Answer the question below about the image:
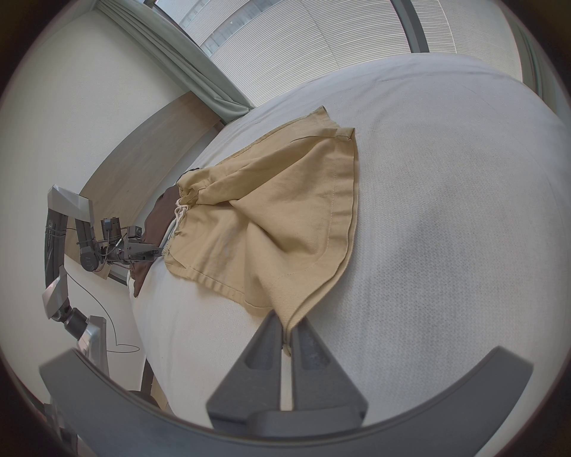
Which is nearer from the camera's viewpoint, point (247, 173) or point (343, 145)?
point (343, 145)

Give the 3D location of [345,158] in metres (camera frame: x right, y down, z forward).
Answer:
(0.063, -0.074, 0.146)

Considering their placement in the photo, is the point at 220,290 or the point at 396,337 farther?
the point at 220,290

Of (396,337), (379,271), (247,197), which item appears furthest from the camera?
(247,197)

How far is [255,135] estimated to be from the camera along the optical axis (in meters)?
0.45

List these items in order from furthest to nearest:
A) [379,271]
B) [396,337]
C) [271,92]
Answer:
[271,92], [379,271], [396,337]

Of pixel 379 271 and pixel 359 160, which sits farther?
pixel 359 160

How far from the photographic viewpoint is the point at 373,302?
89 mm

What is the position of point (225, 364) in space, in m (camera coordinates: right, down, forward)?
(-0.058, 0.132, 0.115)

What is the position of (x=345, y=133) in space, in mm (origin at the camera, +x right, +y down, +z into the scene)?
(64, -102, 141)

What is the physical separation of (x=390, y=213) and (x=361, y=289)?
67 millimetres

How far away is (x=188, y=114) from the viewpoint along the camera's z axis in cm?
91.9

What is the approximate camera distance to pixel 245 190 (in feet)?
0.65

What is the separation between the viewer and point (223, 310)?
15.2 cm

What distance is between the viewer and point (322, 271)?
0.11 meters

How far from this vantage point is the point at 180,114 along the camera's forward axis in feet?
2.86

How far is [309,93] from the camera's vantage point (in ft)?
1.59

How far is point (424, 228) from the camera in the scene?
91mm

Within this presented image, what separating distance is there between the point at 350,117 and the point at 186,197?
0.39 metres

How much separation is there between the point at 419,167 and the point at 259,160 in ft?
0.57

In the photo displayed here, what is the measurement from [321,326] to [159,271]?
41.1 cm

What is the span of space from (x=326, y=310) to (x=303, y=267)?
3.6 centimetres

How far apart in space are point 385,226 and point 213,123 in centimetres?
151.4
